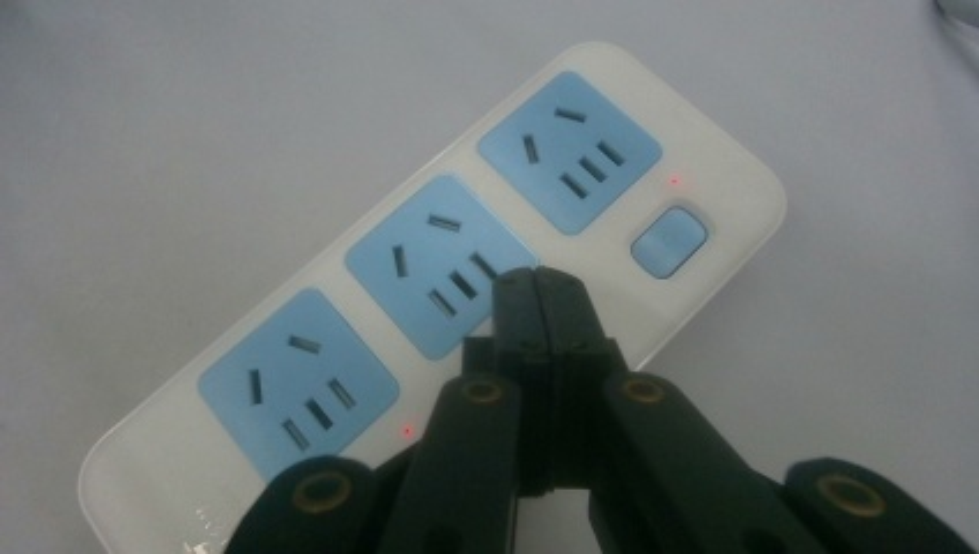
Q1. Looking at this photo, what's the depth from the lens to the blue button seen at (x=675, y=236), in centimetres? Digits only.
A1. 11.6

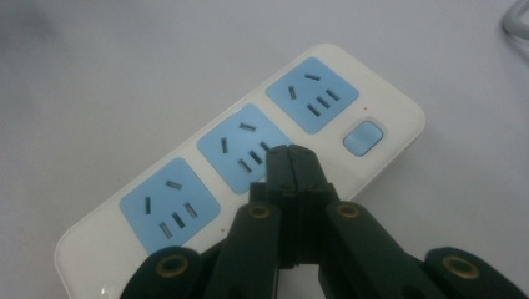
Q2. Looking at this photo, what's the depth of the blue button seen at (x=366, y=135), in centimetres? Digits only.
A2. 12.2

